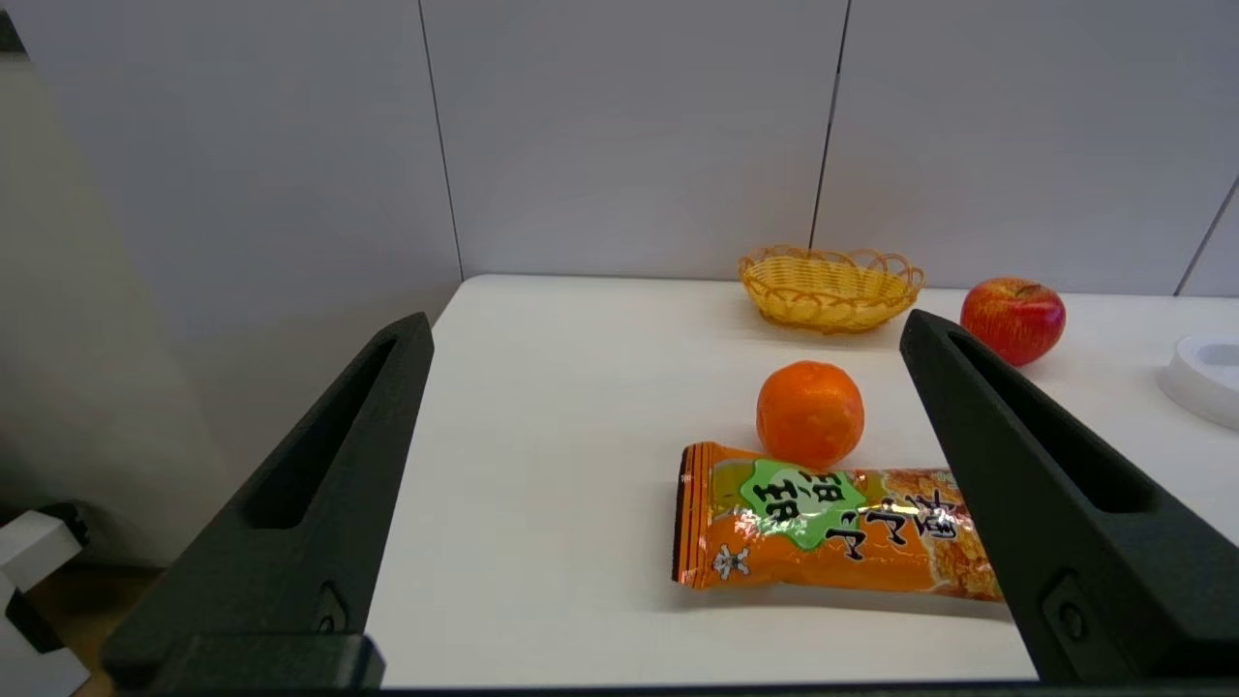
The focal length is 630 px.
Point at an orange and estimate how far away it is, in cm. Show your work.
Pixel: (810, 408)
Endpoints: (757, 405), (863, 423)
Size in the image = √((863 − 757)² + (423 − 405)²) = 108 px
Real size ≈ 7.3 cm
Distance = focal length × real size ÷ size in the image = 630 × 7.3 ÷ 108 = 42.6 cm
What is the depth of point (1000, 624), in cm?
35.6
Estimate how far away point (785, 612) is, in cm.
36.4
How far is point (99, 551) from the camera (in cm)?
125.3
